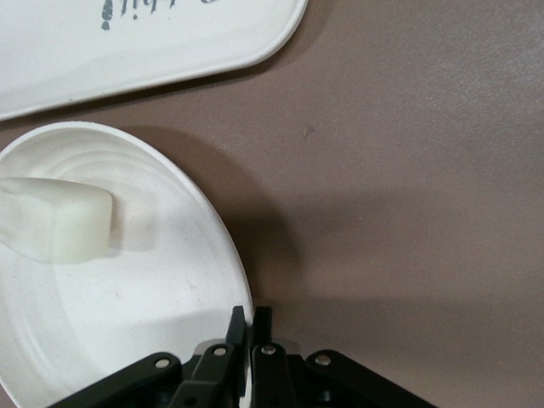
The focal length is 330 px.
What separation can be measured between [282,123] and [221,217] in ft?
0.186

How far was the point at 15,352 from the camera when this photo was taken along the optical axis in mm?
210

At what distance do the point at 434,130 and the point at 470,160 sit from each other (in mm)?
18

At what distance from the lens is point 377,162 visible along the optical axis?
142mm

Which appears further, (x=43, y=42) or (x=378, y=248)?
(x=43, y=42)

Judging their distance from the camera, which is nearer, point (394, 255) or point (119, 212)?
point (394, 255)

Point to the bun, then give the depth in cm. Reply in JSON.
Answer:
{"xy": [55, 221], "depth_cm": 15.7}

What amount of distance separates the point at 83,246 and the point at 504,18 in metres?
0.212

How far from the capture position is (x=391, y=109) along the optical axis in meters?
0.137

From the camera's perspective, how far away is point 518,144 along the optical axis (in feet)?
0.408

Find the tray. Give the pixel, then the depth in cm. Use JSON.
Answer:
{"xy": [127, 35], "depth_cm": 17.0}

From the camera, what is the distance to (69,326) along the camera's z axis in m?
0.214

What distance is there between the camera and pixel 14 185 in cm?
16.1

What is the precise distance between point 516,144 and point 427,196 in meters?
0.037

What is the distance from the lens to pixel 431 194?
0.137 meters

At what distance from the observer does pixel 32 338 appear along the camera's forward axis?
214mm

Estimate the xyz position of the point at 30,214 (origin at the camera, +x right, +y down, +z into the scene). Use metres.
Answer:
(-0.119, 0.005, 0.159)

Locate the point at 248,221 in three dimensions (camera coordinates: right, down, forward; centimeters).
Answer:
(-1.3, 0.8, 16.6)

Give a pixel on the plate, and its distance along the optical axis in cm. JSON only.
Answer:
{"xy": [127, 341], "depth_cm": 20.0}

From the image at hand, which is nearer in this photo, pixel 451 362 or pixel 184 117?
pixel 451 362
